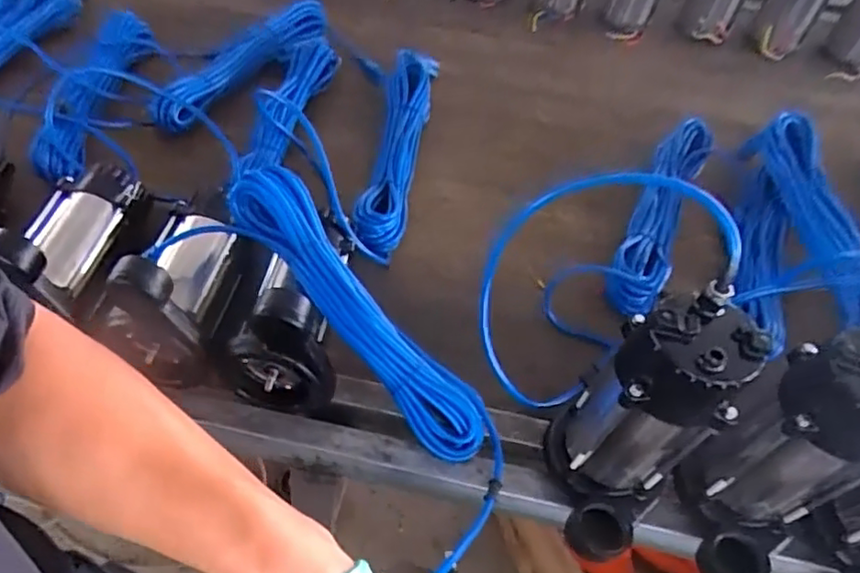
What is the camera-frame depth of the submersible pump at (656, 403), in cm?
55.7
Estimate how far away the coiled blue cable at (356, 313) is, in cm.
65.5
